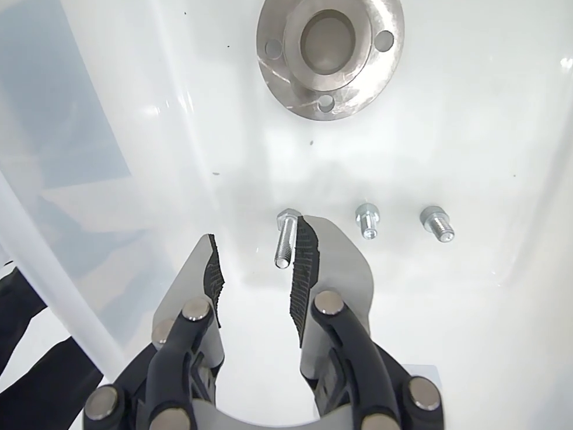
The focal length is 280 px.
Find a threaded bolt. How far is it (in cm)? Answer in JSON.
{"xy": [434, 218], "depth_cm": 13.8}
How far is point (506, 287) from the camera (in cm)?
16.5
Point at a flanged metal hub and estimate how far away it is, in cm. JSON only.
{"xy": [330, 30], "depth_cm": 9.3}
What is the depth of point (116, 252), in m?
0.190
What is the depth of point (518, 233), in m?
0.144
